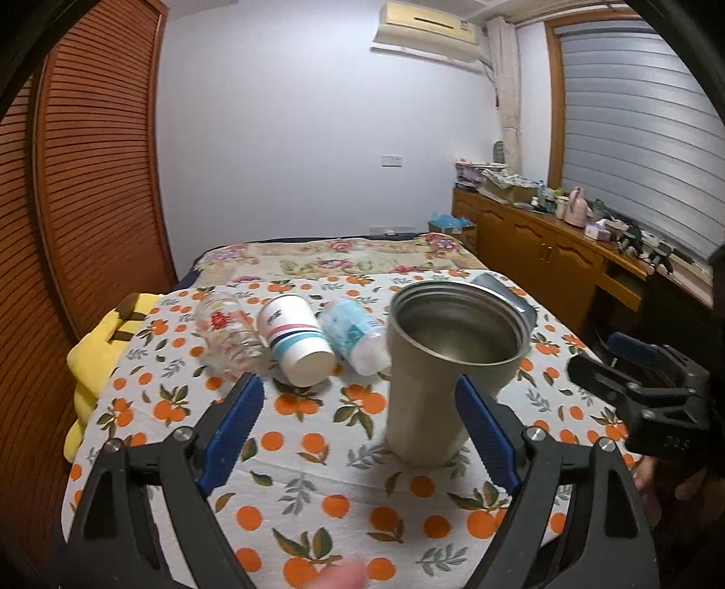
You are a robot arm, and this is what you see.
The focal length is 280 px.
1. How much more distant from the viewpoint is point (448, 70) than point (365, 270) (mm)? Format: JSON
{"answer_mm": 508}
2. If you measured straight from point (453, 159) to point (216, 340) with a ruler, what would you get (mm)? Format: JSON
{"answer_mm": 2463}
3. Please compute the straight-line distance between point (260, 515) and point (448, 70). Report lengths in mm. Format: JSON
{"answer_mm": 2757}
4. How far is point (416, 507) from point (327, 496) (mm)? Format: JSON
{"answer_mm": 68}
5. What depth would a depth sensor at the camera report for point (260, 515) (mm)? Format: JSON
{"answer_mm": 152}
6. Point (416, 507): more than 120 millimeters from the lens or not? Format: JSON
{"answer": true}
